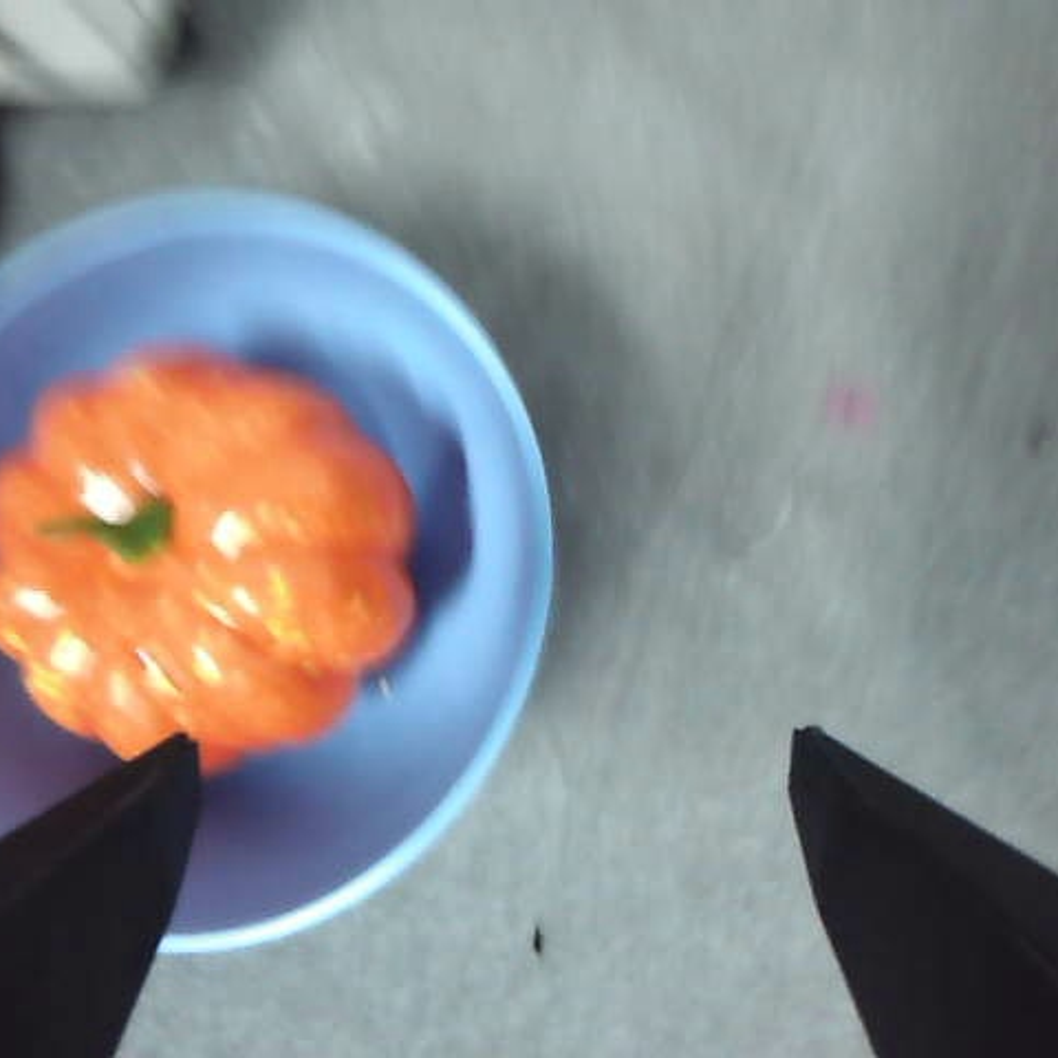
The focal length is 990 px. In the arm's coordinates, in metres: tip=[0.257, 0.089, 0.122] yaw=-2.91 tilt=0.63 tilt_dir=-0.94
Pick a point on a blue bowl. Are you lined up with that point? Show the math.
Blue bowl: pixel (276, 281)
Going straight down, the gripper lands at: (613, 750)
Error right in the image ≈ -0.063 m
Error up in the image ≈ 0.096 m
Image right, in the arm's axes = (cos(yaw), sin(yaw)) = (cos(-2.91), sin(-2.91)) = (-0.973, -0.230)
Image up, in the arm's axes = (-sin(yaw), cos(yaw)) = (0.230, -0.973)
Move = error right × image right + error up × image up = -0.063 × (-0.973, -0.230) + 0.096 × (0.230, -0.973) = (0.083, -0.079) m
Target = tip + move = (0.257, 0.089) + (0.083, -0.079) = (0.340, 0.010) m
Length of the move = √(0.083² + (-0.079)²) = 0.115 m
Lined up (within 0.02 m)? 0.115 ≥ 0.02, so no
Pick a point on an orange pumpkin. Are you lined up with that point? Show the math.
Orange pumpkin: pixel (197, 527)
Going straight down, the gripper lands at: (613, 750)
Error right in the image ≈ -0.063 m
Error up in the image ≈ 0.038 m
Image right, in the arm's axes = (cos(yaw), sin(yaw)) = (cos(-2.91), sin(-2.91)) = (-0.973, -0.230)
Image up, in the arm's axes = (-sin(yaw), cos(yaw)) = (0.230, -0.973)
Move = error right × image right + error up × image up = -0.063 × (-0.973, -0.230) + 0.038 × (0.230, -0.973) = (0.070, -0.022) m
Target = tip + move = (0.257, 0.089) + (0.070, -0.022) = (0.327, 0.067) m
Length of the move = √(0.070² + (-0.022)²) = 0.073 m
Lined up (within 0.02 m)? 0.073 ≥ 0.02, so no
